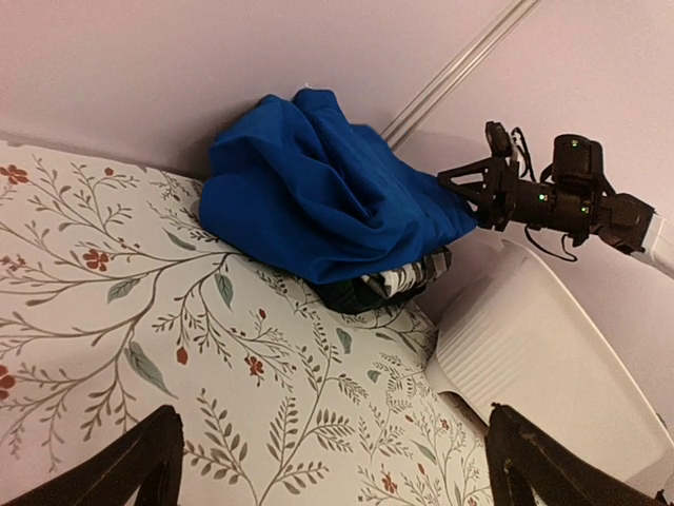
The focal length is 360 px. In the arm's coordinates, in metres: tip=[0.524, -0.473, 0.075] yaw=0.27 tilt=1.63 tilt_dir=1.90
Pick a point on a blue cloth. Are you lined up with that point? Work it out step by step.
Blue cloth: pixel (308, 190)
Spot straight below the gripper: (215, 503)
Offset right in the image ≈ -0.035 m (as if seen from straight overhead; perspective puts the point's pixel right of the landing spot)
Offset up in the image ≈ 0.189 m
Image right, in the arm's axes = (cos(yaw), sin(yaw)) = (cos(0.27), sin(0.27)) = (0.964, 0.267)
Image up, in the arm's axes = (-sin(yaw), cos(yaw)) = (-0.267, 0.964)
Move = offset right * image right + offset up * image up = -0.035 * (0.964, 0.267) + 0.189 * (-0.267, 0.964) = (-0.084, 0.173) m
Target = tip + move = (0.524, -0.473) + (-0.084, 0.173) = (0.440, -0.300) m
Length of the move = sqrt((-0.084)^2 + 0.173^2) = 0.192 m
Lined up (within 0.02 m)? 0.192 >= 0.02, so no
